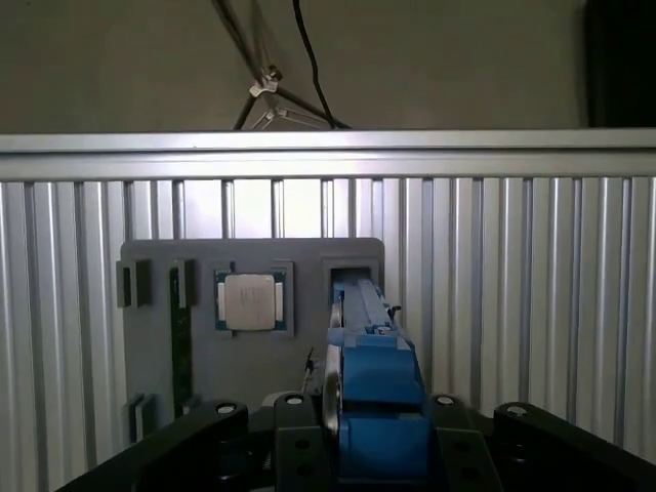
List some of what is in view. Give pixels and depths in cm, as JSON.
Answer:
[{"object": "disk", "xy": [368, 368], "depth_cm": 11.4}, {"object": "fixture", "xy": [153, 368], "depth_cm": 31.7}]

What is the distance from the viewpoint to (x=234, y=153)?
1.053ft

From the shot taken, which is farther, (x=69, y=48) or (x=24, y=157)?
(x=69, y=48)

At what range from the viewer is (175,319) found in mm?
295

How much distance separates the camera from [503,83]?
1.125 meters

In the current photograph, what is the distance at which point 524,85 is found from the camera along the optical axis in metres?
1.125

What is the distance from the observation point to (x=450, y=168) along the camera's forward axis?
324mm

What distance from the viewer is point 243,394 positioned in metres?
0.319

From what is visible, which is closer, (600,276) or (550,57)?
(600,276)

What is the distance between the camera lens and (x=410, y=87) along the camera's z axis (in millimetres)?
1122

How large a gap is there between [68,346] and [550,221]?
403 mm

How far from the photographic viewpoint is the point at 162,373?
31.7 cm

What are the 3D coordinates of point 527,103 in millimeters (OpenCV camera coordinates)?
(558, -415, 1123)

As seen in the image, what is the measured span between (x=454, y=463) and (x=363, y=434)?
0.026 metres

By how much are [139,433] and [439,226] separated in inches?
10.84

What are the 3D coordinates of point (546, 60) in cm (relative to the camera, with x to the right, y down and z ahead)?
(61.6, -53.6, 112.7)

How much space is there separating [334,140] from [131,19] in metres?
1.110

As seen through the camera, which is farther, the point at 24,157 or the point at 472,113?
the point at 472,113
